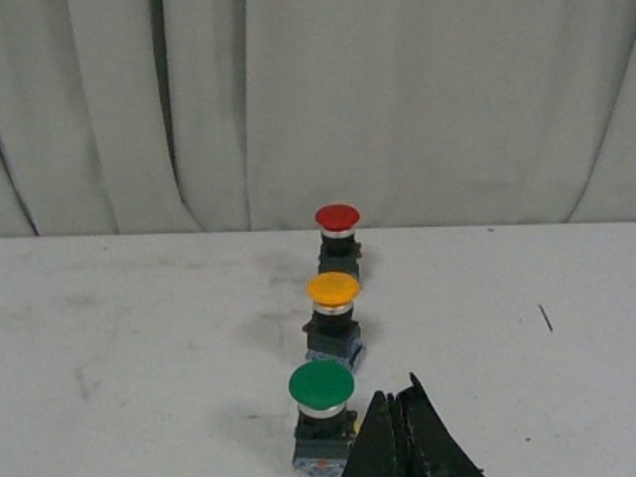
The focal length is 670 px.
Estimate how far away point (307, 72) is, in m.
0.583
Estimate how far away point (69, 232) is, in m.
0.696
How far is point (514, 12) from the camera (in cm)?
55.5
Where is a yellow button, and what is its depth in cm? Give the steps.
Location: (331, 289)
Edges: (307, 289), (359, 289)
Size in pixels = 359 - 307 = 52 px
Physical size ~ 3.6 cm
Depth = focal length * physical size / size in pixels = 670 * 3.6 / 52 = 46.4 cm
